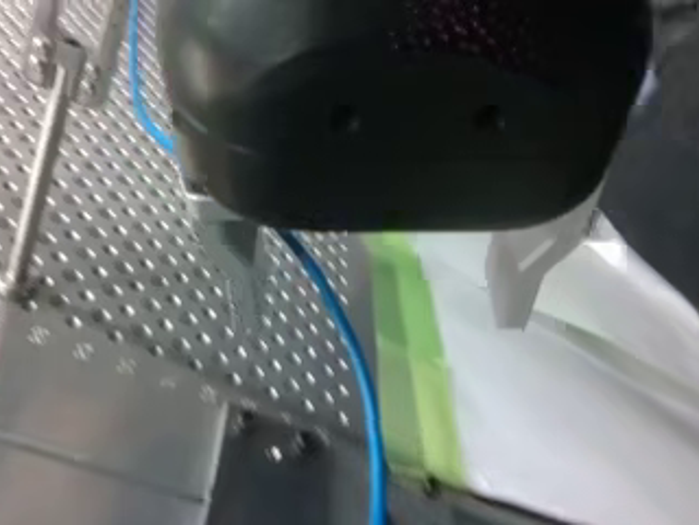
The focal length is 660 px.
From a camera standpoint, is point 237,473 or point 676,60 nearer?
point 237,473

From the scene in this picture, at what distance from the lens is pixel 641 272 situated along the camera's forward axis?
775 millimetres

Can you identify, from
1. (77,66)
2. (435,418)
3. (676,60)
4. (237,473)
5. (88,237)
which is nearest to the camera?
(77,66)

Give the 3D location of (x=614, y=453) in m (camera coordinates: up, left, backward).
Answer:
(-0.127, -0.175, -0.443)

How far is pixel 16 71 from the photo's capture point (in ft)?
1.466

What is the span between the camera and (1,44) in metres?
0.464

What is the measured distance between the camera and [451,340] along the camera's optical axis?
17.75 inches

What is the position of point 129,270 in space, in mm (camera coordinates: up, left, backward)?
(-4, 118, -354)

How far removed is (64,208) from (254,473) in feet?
0.609

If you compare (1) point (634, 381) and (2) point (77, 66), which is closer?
(2) point (77, 66)

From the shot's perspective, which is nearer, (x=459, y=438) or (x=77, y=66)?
(x=77, y=66)

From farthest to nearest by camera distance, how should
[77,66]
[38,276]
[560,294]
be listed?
[560,294] > [38,276] > [77,66]

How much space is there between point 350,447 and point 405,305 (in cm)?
14.5

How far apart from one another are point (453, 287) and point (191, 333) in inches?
9.31

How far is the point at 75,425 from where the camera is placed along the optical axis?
10.50 inches

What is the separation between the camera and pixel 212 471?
27.7cm

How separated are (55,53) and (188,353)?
15.0 centimetres

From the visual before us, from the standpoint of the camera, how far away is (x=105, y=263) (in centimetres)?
34.7

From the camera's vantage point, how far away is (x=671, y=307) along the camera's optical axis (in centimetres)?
72.9

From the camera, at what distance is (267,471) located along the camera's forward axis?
0.289m

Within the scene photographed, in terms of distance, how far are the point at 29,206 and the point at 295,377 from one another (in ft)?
0.503

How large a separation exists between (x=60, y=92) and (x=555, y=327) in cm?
42.2

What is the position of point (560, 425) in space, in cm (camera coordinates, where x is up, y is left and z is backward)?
(-10.7, -13.8, -43.7)
